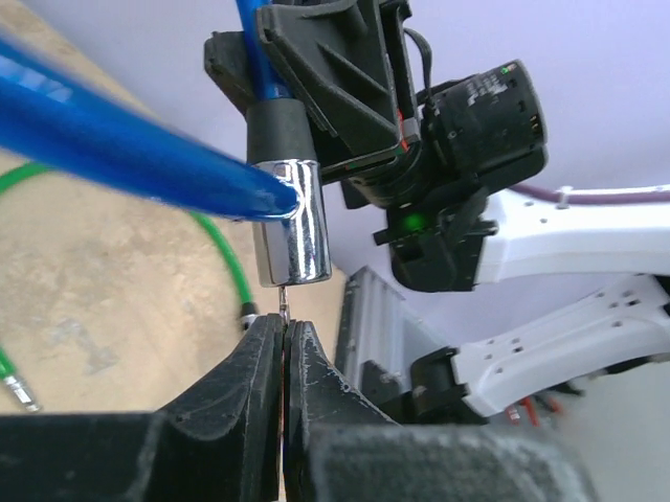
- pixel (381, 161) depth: 214 mm
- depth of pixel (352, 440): 32 mm
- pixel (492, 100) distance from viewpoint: 268 mm
